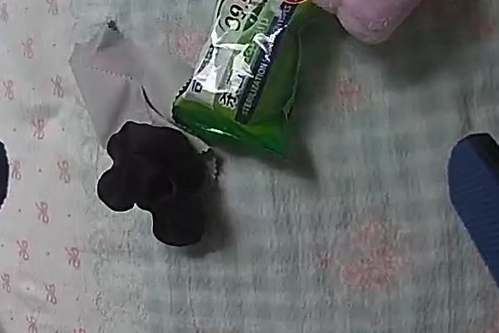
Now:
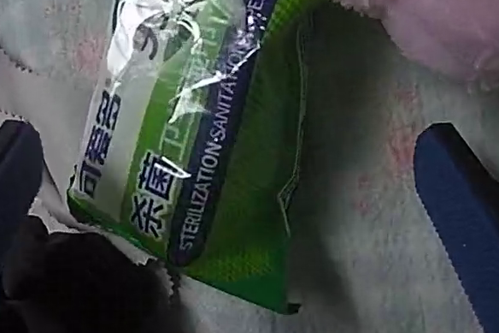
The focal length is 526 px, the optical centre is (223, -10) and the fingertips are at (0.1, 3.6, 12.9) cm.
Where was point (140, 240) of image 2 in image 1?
[218, 118]
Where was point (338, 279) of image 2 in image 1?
[310, 160]
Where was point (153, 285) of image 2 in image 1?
[204, 170]
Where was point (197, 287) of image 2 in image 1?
[234, 162]
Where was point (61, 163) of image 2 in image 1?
[167, 92]
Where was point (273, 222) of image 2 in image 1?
[281, 119]
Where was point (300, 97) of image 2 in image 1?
[298, 59]
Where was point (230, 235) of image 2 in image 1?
[260, 118]
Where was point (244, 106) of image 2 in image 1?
[275, 57]
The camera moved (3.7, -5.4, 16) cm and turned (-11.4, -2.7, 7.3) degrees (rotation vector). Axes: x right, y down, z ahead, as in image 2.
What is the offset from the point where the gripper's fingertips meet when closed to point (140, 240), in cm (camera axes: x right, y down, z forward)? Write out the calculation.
In image 1: (218, 118)
Lens distortion: too large to triangulate
Estimated depth: about 11.8 cm
Right of the camera: about -2.0 cm
Down from the camera: about 6.1 cm
Offset = (right, down, depth) - fingertips = (-2.0, 6.1, 11.8) - (0.1, 3.6, 12.9) = (-2.1, 2.5, -1.1) cm
Between the fingers? no
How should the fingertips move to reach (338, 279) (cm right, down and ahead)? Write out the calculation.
In image 1: (310, 160)
Lens distortion: too large to triangulate
Estimated depth: about 13.5 cm
Right of the camera: about 3.4 cm
Down from the camera: about 8.5 cm
Offset = (right, down, depth) - fingertips = (3.4, 8.5, 13.5) - (0.1, 3.6, 12.9) = (3.3, 4.9, 0.6) cm
Between the fingers? no
